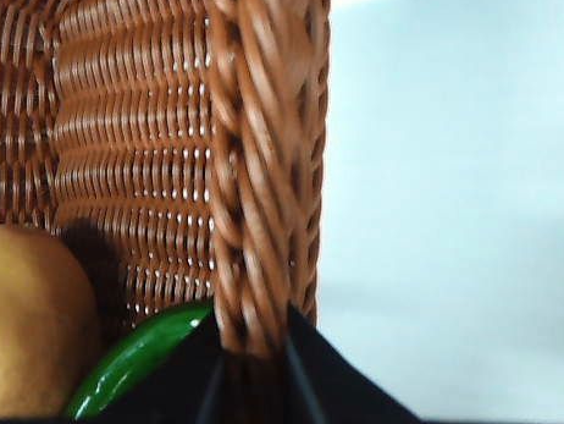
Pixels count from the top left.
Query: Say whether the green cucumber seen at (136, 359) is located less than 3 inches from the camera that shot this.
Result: nope
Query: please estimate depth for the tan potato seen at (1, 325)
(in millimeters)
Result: The camera is 177 millimeters from the tan potato seen at (1, 325).
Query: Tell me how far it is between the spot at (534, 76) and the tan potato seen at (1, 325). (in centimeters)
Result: roughly 31.0 centimeters
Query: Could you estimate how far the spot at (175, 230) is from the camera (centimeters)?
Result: I'd estimate 20.5 centimeters.
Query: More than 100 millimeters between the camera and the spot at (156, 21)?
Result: yep
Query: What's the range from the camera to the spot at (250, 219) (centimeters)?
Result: Approximately 10.5 centimeters.
